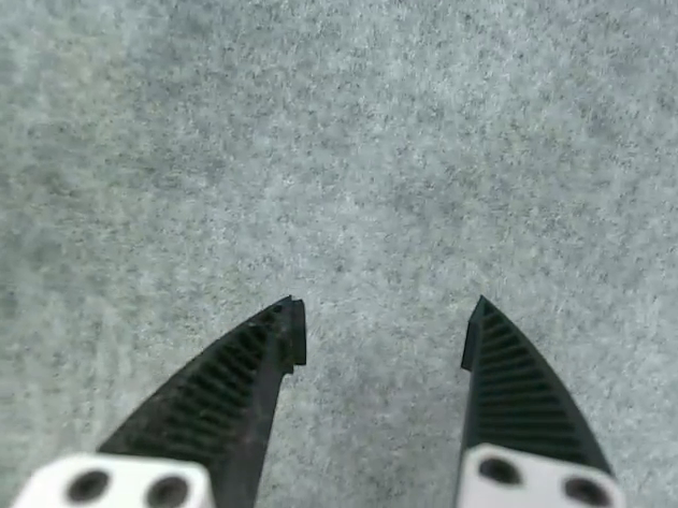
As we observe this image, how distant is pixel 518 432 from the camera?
0.085 metres

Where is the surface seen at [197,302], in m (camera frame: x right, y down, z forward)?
(-0.055, 0.019, 0.189)

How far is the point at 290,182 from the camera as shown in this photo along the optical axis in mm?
184

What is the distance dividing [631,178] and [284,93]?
14.7 cm

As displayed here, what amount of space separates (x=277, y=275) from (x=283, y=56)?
0.081 metres

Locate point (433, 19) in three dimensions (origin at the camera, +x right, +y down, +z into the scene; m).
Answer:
(0.035, -0.086, 0.179)

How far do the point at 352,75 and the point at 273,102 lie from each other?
1.22 inches

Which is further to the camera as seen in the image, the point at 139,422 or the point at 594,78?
the point at 594,78

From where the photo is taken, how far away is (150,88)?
6.73 inches

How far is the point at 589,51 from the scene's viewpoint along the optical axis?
0.190 m

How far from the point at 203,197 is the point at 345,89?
6.6cm

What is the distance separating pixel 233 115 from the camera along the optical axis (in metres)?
0.176

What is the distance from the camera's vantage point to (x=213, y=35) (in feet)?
0.553

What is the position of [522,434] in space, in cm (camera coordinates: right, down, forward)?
(3.2, 3.1, 8.5)

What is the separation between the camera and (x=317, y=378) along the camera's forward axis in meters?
0.199

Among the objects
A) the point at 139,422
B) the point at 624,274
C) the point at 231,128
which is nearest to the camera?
the point at 139,422

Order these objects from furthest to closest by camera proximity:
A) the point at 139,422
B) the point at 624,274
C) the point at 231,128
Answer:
the point at 624,274, the point at 231,128, the point at 139,422

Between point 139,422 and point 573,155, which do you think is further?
point 573,155

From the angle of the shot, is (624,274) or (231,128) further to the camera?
(624,274)

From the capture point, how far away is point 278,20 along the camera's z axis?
0.171m

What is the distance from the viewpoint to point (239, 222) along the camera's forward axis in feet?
0.601

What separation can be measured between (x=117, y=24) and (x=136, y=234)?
73 mm

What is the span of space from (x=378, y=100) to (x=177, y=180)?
80 mm
